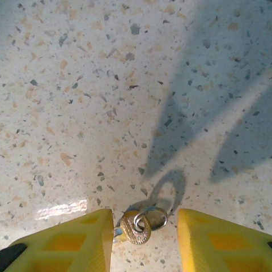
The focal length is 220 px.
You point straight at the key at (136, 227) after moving 4 mm left and 8 mm down.
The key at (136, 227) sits 100 mm from the camera.
